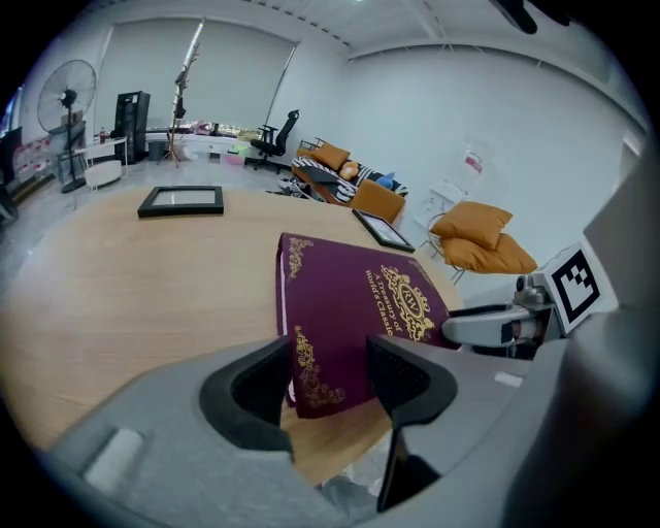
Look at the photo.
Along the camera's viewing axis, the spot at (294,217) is 337mm out.
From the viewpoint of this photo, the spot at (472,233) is 636mm away.
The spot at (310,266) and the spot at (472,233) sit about 931mm from each other.
